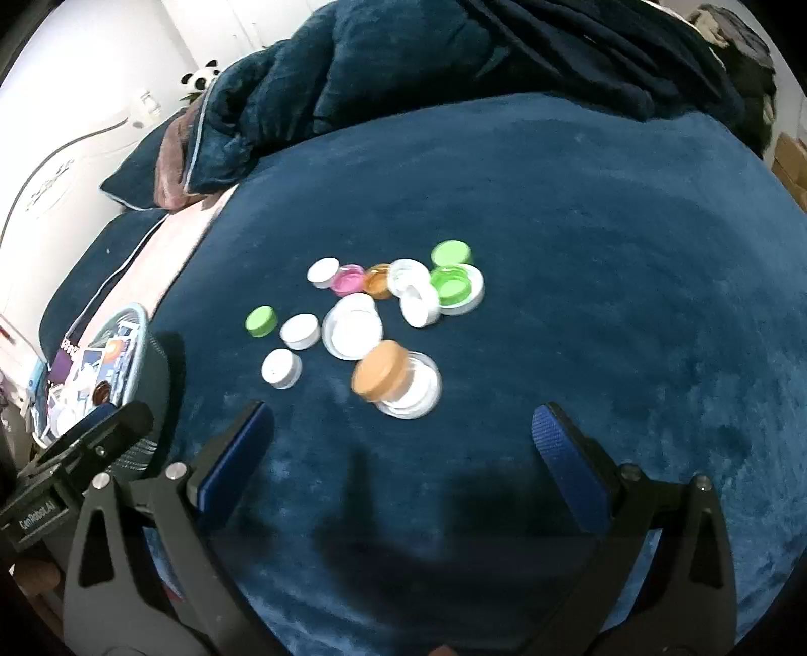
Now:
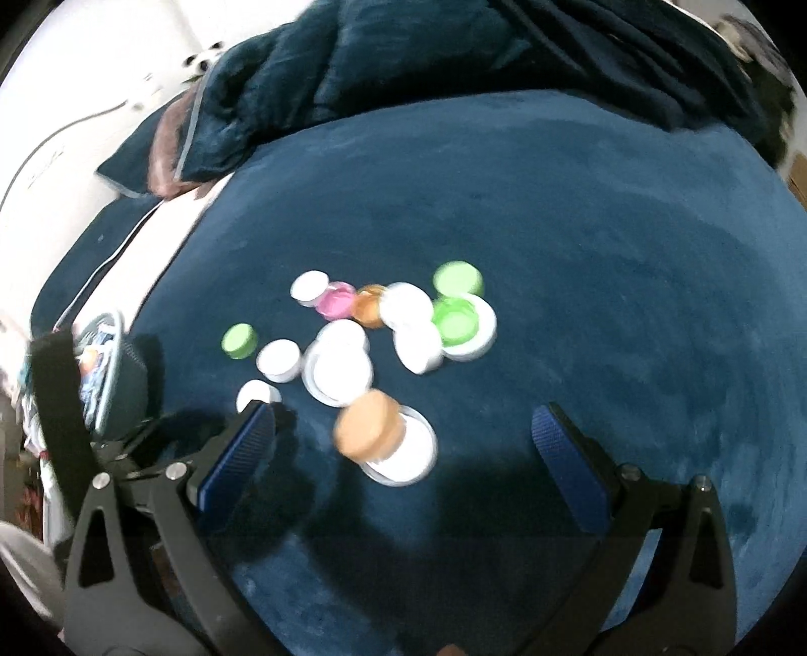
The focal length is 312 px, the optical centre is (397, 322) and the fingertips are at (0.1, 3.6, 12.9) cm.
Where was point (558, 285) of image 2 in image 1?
[538, 254]
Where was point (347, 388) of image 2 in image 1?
[362, 345]
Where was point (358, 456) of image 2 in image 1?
[373, 393]
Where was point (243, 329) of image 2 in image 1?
[264, 311]
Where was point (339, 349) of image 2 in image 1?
[353, 315]
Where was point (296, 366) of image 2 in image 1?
[315, 333]
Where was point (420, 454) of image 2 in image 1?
[428, 384]
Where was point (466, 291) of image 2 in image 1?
[458, 262]
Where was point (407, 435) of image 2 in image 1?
[416, 373]
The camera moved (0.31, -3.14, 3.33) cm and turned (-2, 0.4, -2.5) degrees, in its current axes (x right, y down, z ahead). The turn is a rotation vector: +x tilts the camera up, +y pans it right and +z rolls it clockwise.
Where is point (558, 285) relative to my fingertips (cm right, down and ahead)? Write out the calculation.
Same point in image 1: (538, 254)
Lens distortion: too large to triangulate
Estimated depth: about 18.2 cm
Right of the camera: about 10.4 cm
Down from the camera: about -2.3 cm
From the fingertips = (right, down, depth) - fingertips = (10.4, -2.3, 18.2) - (0.1, 3.6, 12.9) = (10.3, -5.9, 5.3) cm
Between the fingers? no
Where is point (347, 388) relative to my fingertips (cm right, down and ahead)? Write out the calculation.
Same point in image 1: (362, 345)
Lens distortion: small
Corrected for the turn = (362, 345) rotated by (2, -0.4, 2.5) degrees = (359, 332)
Shift in y = 332 - 388 = -56 px
Pixels from centre = 332 - 322 = 10 px
Depth = (focal length * move down - pixels from centre * move ahead) / shift = (312 * (-3.14) - 10 * 3.33) / (-56) = (-979.68 - 33.3) / (-56) = -1012.98 / (-56) = 18.1 cm
Right of the camera = (x - centre x) * depth / focal length = (347 - 397) * 18.1 / 312 = -2.9 cm
Down from the camera = (y - centre y) * depth / focal length = (388 - 322) * 18.1 / 312 = 3.8 cm
From the fingertips = (right, down, depth) - fingertips = (-2.9, 3.8, 18.1) - (0.1, 3.6, 12.9) = (-3.0, 0.2, 5.2) cm
Between the fingers? no
